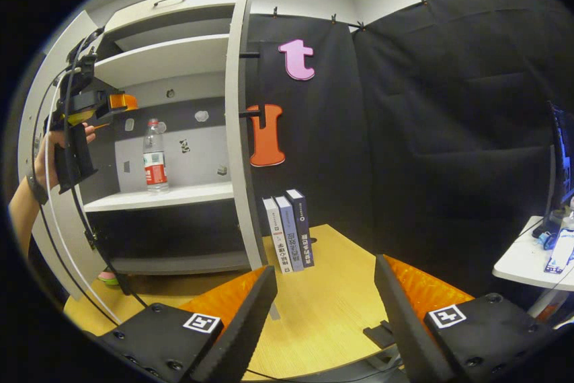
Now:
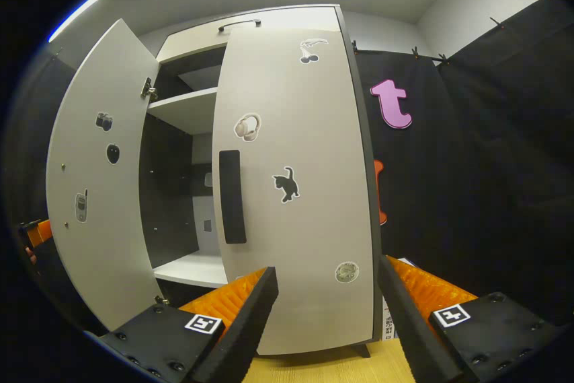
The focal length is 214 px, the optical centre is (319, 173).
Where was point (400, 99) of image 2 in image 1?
[306, 56]
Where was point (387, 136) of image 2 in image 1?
[288, 85]
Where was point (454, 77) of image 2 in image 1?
[367, 41]
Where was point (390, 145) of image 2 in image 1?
[289, 94]
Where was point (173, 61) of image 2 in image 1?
[114, 31]
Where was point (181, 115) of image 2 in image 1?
[109, 72]
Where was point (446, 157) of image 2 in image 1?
[344, 108]
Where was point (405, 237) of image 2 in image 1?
[302, 176]
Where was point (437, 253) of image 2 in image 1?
[335, 194]
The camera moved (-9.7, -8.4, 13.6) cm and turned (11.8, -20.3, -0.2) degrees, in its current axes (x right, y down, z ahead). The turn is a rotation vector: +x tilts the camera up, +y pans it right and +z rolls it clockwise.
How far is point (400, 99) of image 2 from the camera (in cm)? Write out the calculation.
Match in image 1: (306, 56)
Lens distortion: too large to triangulate
Depth by eye ≈ 94.8 cm
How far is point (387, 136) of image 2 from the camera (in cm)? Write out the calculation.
Match in image 1: (288, 85)
Lens distortion: too large to triangulate
Depth by eye ≈ 90.3 cm
